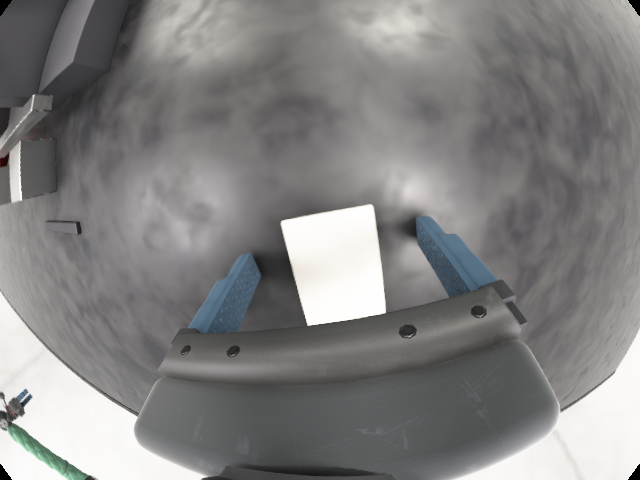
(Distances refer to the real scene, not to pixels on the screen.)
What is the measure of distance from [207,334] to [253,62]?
0.528 ft

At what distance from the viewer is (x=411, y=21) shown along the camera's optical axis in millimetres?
105

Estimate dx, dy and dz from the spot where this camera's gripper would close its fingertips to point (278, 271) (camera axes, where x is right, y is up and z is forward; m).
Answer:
(-0.038, -0.016, 0.011)

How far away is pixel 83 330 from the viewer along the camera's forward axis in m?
0.23

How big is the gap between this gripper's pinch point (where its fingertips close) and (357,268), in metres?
0.02

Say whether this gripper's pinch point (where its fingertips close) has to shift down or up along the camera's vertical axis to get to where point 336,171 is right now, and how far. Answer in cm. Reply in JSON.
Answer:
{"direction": "up", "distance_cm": 4.8}

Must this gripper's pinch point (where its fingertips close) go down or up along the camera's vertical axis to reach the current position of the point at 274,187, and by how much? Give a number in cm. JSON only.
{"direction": "up", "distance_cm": 4.0}

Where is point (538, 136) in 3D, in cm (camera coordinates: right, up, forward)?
(17.7, 8.4, 11.8)

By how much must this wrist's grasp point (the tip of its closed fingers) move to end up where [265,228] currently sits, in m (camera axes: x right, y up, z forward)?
(-0.046, 0.014, 0.003)

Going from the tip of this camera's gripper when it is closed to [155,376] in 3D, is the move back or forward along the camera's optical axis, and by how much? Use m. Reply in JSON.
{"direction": "forward", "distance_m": 0.073}

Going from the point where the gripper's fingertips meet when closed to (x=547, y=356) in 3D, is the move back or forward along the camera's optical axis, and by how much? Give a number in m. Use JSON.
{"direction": "forward", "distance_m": 0.029}

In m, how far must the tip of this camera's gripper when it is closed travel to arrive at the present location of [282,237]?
0.04

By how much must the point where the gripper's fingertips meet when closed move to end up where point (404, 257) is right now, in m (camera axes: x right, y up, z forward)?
(0.049, -0.006, 0.002)

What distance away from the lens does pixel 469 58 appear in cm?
10.9

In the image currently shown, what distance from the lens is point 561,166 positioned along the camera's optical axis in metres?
0.12

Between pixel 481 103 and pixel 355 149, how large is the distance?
10.2 centimetres

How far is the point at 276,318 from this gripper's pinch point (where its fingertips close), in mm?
74

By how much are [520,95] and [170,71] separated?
27.4 cm

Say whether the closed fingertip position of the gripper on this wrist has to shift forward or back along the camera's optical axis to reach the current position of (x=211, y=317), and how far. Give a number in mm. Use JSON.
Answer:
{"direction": "back", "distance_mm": 51}

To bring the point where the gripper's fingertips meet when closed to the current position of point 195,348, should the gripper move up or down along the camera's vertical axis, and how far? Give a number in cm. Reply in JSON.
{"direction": "down", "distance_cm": 3.1}
